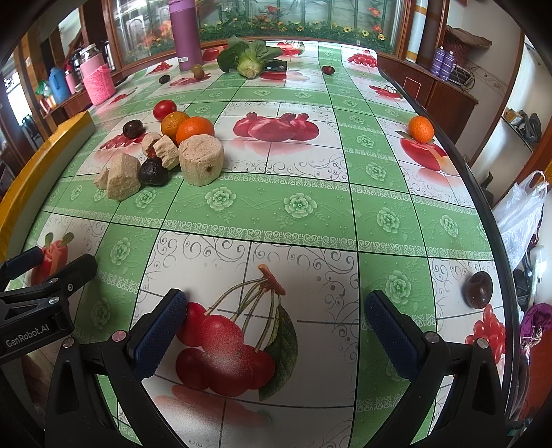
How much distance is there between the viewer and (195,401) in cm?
7.8

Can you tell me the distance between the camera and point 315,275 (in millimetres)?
118

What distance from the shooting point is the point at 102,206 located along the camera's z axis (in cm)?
14.8

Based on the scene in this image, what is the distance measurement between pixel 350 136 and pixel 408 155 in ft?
0.22

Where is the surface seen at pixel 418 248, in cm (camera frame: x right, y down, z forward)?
(10.4, 1.3, 12.6)

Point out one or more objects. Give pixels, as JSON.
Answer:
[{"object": "dark plum", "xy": [479, 289]}]

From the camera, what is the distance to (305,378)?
0.09 meters

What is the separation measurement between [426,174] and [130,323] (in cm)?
27.8

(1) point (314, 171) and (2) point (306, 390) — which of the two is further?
(1) point (314, 171)

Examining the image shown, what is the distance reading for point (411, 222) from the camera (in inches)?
5.44

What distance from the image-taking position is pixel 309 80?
29.2 cm

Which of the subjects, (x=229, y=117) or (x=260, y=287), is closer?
(x=260, y=287)

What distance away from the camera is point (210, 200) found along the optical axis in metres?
0.15

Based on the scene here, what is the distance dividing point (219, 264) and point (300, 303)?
5.2 centimetres

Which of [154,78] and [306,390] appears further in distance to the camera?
[154,78]

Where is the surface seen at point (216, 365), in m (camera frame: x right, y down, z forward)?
(-0.030, 0.070, 0.091)

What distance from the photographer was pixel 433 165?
0.18m

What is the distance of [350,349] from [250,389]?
0.06 metres
